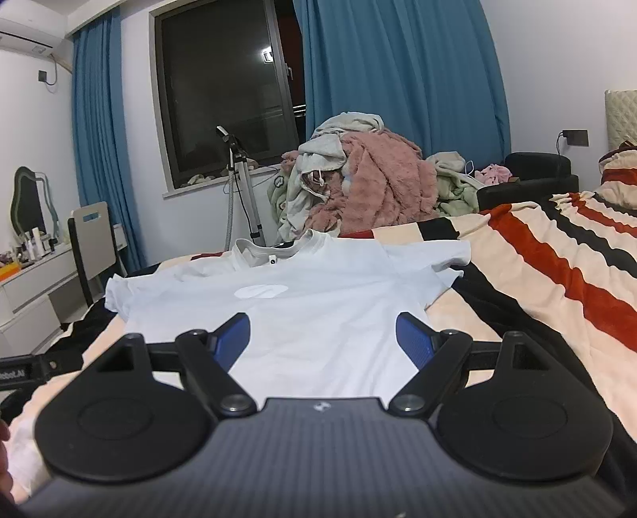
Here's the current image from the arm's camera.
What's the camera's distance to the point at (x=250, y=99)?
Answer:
~5.8 feet.
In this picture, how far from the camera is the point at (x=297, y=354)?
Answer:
~1.2 feet.
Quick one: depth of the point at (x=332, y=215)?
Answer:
~4.4 feet.
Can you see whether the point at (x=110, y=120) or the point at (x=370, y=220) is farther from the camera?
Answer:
The point at (x=110, y=120).
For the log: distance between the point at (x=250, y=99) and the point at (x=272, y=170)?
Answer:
~1.8 feet.
